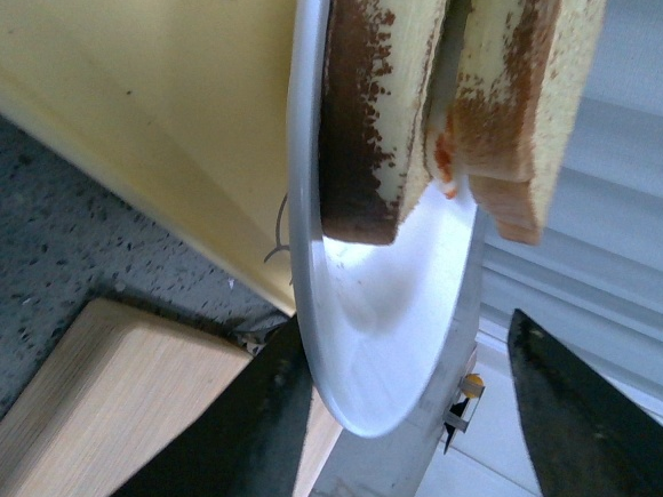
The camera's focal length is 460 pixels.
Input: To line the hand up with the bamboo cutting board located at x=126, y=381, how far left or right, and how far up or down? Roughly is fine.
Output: Left by 7 cm, down by 2 cm
